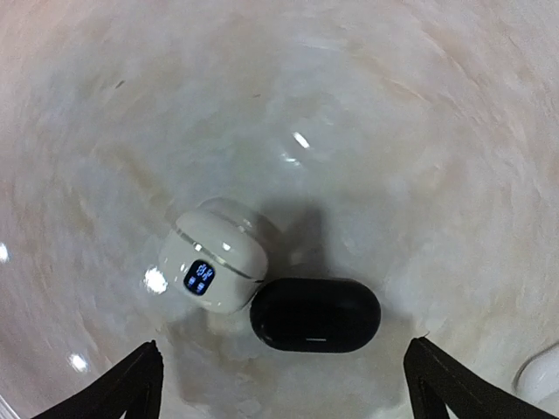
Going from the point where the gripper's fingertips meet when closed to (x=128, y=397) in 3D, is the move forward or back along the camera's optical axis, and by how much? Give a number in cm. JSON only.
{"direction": "back", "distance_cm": 2.5}

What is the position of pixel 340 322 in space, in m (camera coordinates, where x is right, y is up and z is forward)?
(0.029, -0.055, 0.135)

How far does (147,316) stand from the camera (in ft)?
0.54

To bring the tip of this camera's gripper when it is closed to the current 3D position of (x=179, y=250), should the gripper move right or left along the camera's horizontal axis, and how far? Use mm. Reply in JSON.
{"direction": "left", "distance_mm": 50}

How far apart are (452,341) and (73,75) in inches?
12.15

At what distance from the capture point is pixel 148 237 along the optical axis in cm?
16.0

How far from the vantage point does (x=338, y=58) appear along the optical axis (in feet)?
0.49

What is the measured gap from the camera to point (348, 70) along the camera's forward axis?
15.0 cm

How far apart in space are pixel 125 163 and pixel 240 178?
7.1cm

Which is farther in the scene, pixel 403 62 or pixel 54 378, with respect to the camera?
pixel 54 378

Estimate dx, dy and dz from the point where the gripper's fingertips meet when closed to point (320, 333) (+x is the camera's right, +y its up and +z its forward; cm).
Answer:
(1.8, -0.8, 4.2)

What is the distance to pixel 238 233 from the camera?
0.14 meters

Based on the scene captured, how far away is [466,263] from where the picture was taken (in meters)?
0.15

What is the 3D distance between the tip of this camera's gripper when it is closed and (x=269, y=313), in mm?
45

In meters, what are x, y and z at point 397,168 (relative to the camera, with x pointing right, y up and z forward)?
(0.063, 0.022, 0.152)

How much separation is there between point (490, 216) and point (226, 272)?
15.6 cm

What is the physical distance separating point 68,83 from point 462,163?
0.26 metres

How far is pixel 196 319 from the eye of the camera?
0.531 feet

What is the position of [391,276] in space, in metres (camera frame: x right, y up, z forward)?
(0.062, -0.038, 0.156)

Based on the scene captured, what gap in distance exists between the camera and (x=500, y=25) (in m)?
0.14

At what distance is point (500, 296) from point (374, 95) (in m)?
0.15

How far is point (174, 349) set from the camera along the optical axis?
0.16 meters

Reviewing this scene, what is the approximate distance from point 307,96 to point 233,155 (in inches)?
1.99
